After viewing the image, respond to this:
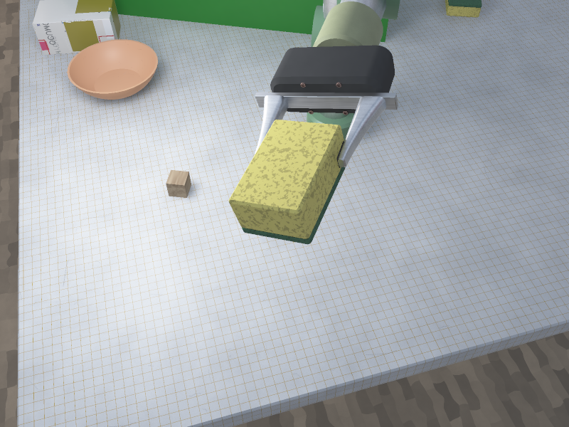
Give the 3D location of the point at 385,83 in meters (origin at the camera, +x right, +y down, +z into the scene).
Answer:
(0.090, -0.115, 0.521)

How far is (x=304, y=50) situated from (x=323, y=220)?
10.41 inches

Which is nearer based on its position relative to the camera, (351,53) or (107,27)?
(351,53)

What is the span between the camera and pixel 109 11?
38.27 inches

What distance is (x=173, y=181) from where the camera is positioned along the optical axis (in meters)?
0.773

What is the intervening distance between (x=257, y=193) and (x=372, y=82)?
148mm

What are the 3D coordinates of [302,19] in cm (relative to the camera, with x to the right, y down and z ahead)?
(3.1, -33.3, 101.1)

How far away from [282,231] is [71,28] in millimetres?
691

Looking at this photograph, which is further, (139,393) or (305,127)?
(139,393)

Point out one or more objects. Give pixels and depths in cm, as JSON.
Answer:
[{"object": "sponge", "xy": [289, 181], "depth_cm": 45.1}, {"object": "block", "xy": [178, 183], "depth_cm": 77.0}]

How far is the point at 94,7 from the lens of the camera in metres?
0.979

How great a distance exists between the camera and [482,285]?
0.696 meters

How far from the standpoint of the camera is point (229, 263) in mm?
719

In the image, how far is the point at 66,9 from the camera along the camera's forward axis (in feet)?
3.201

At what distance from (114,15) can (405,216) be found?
61.0 centimetres

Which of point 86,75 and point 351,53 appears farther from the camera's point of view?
point 86,75

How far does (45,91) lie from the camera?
36.79 inches

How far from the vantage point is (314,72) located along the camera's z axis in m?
0.530
